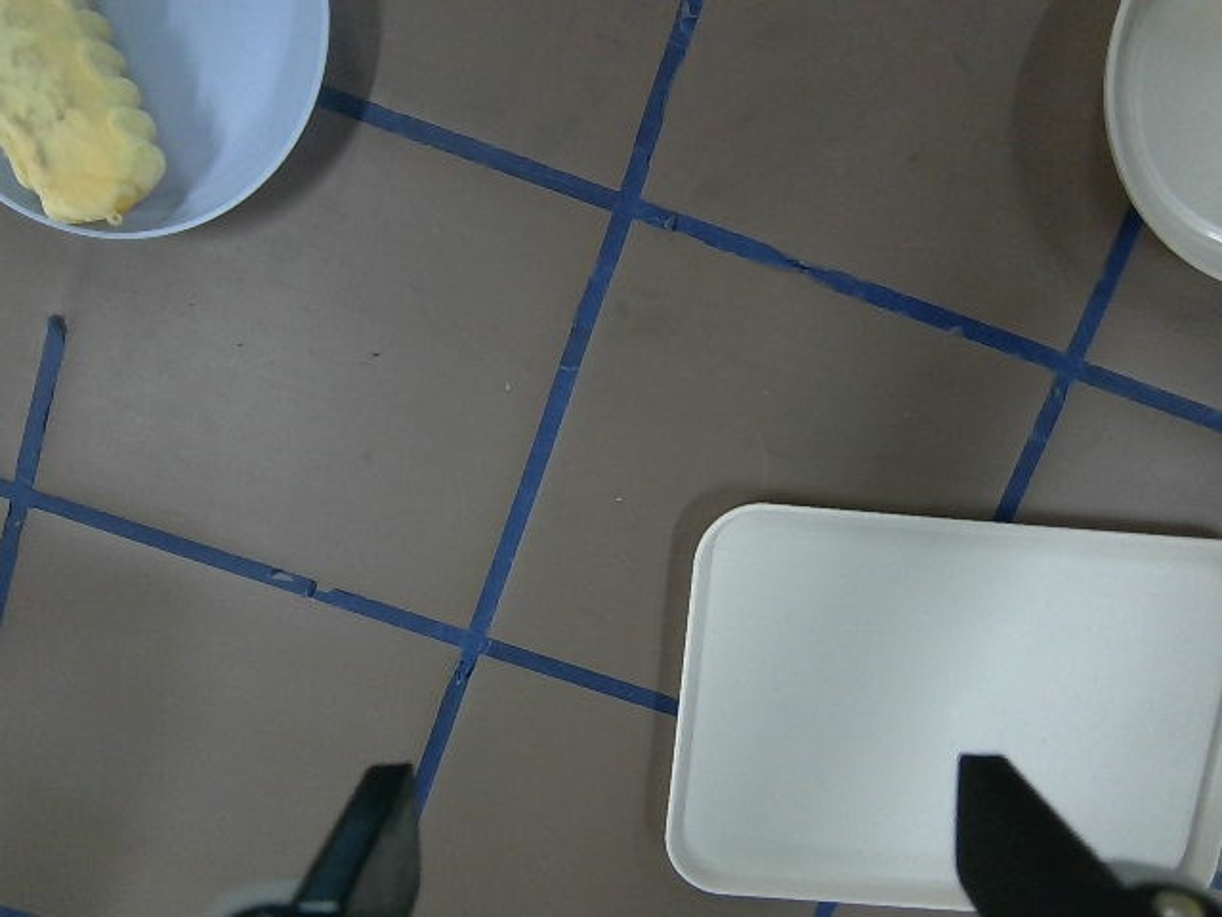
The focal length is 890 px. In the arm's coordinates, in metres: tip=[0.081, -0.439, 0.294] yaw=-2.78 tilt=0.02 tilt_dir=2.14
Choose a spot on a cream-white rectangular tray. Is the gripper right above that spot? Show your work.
Cream-white rectangular tray: at (953, 707)
Where the gripper would land: (637, 496)
Offset right in the picture ≈ 0.166 m
Offset up in the picture ≈ -0.119 m
Picture right, in the arm's axes = (cos(yaw), sin(yaw)) = (cos(-2.78), sin(-2.78)) = (-0.935, -0.354)
Picture up, in the arm's axes = (-sin(yaw), cos(yaw)) = (0.354, -0.935)
Move = offset right · picture right + offset up · picture up = 0.166 · (-0.935, -0.354) + (-0.119) · (0.354, -0.935) = (-0.197, 0.053) m
Goal = tip + move = (0.081, -0.439) + (-0.197, 0.053) = (-0.116, -0.386) m
Length of the move = √((-0.197)² + 0.053²) = 0.204 m
Lined up (within 0.02 m)? 0.204 ≥ 0.02, so no
